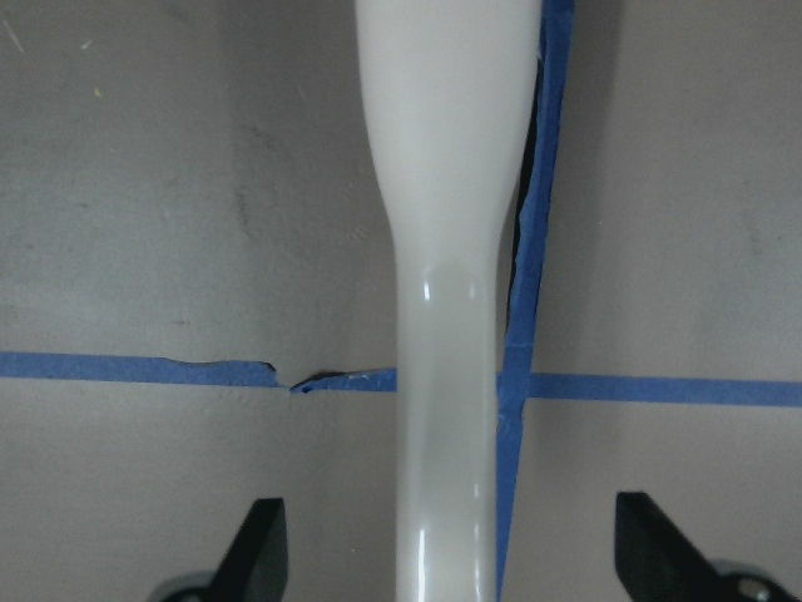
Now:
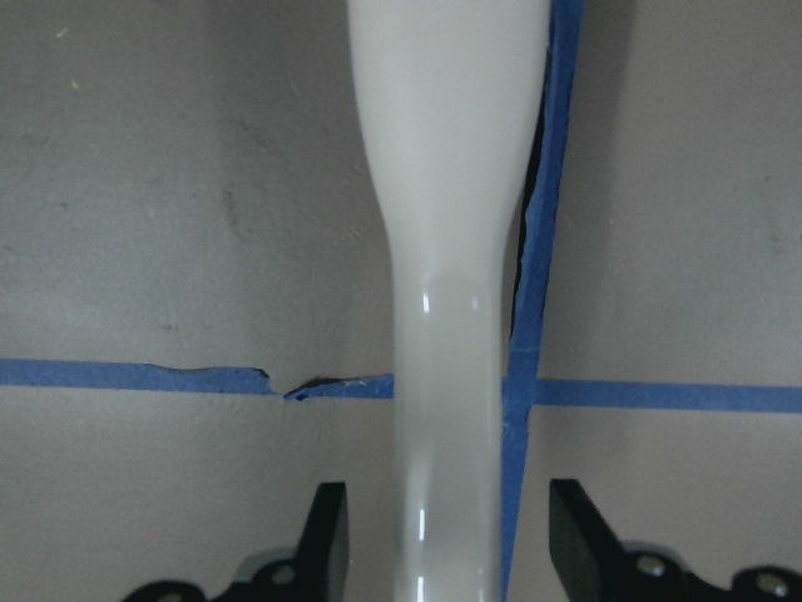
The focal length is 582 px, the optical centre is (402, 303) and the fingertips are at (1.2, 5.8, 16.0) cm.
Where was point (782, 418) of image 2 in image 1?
[764, 411]
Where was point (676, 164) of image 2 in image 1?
[660, 170]
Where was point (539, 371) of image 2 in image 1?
[533, 366]
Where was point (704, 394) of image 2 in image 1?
[690, 388]
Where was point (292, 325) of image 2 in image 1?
[299, 320]
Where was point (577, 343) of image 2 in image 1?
[568, 338]
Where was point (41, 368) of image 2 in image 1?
[59, 361]
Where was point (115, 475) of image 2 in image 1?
[127, 466]
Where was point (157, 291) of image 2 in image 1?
[171, 288]
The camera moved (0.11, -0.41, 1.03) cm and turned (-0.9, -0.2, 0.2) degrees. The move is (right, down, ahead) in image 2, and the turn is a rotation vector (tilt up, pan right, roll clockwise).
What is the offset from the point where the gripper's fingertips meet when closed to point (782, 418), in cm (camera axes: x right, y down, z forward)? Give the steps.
Match in image 1: (764, 411)
Lens distortion: small
Without the rotation = (764, 411) rotated by (0.9, 0.2, -0.2) degrees = (766, 401)
Parallax in y = 401 - 418 = -17 px
Pixels from centre = 401 - 303 = 98 px
Depth = (focal length * move down - pixels from centre * move ahead) / parallax = (582 * (-0.41) - 98 * 1.03) / (-17) = (-238.62 - 100.94) / (-17) = -339.56 / (-17) = 20.0 cm
Right of the camera = (x - centre x) * depth / focal length = (782 - 402) * 20.0 / 582 = 13.1 cm
Down from the camera = (y - centre y) * depth / focal length = (418 - 303) * 20.0 / 582 = 4.0 cm
Offset = (right, down, depth) - fingertips = (13.1, 4.0, 20.0) - (1.2, 5.8, 16.0) = (11.9, -1.8, 4.0) cm
Between the fingers? no
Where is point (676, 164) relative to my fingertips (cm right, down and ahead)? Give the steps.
Match in image 1: (660, 170)
Lens distortion: small
Without the rotation = (660, 170) rotated by (0.9, 0.2, -0.2) degrees = (663, 159)
Parallax in x = 663 - 676 = -13 px
Pixels from centre = 663 - 402 = 261 px
Depth = (focal length * move right - pixels from centre * move ahead) / parallax = (582 * 0.11 - 261 * 1.03) / (-13) = (64.02 - 268.83) / (-13) = -204.81 / (-13) = 15.8 cm
Right of the camera = (x - centre x) * depth / focal length = (676 - 402) * 15.8 / 582 = 7.4 cm
Down from the camera = (y - centre y) * depth / focal length = (164 - 303) * 15.8 / 582 = -3.8 cm
Offset = (right, down, depth) - fingertips = (7.4, -3.8, 15.8) - (1.2, 5.8, 16.0) = (6.2, -9.6, -0.2) cm
Between the fingers? no
